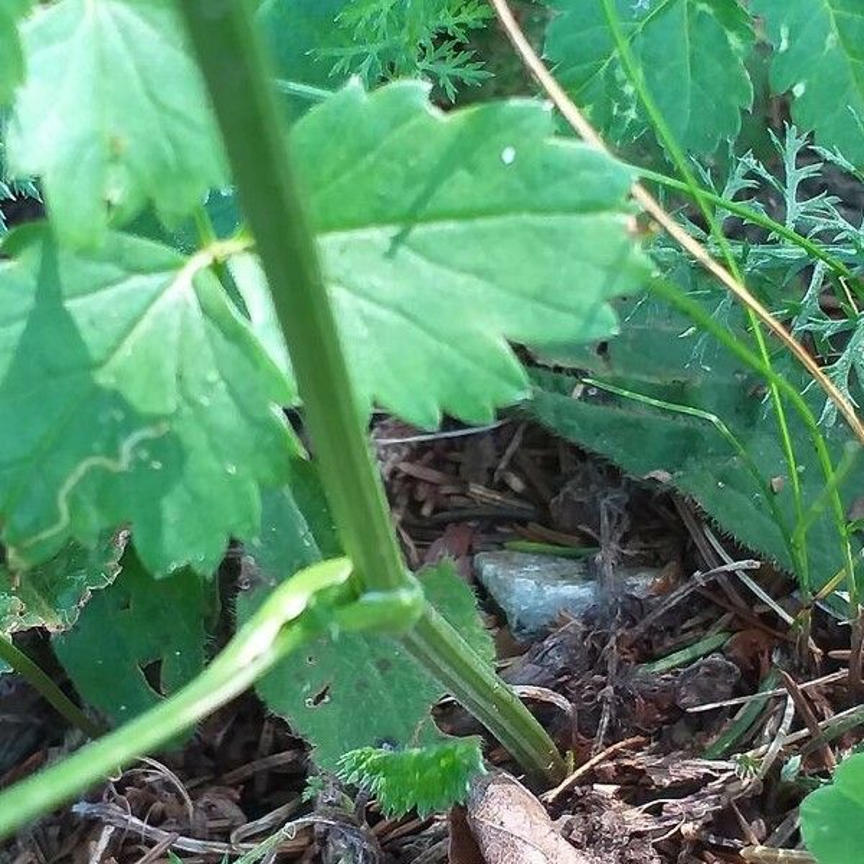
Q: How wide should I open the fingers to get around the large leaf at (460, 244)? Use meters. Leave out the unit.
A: 0.045
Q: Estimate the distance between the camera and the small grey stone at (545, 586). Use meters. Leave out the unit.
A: 0.310
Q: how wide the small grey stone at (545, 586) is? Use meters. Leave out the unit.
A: 0.014
